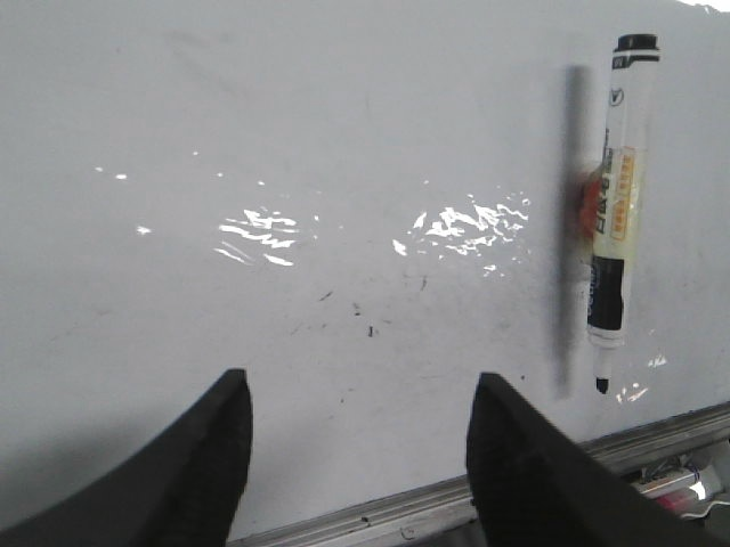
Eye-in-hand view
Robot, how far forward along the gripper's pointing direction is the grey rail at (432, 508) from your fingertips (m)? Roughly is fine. 0.07 m
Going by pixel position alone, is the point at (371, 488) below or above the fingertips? Below
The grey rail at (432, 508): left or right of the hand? Right
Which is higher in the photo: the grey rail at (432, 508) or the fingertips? The fingertips
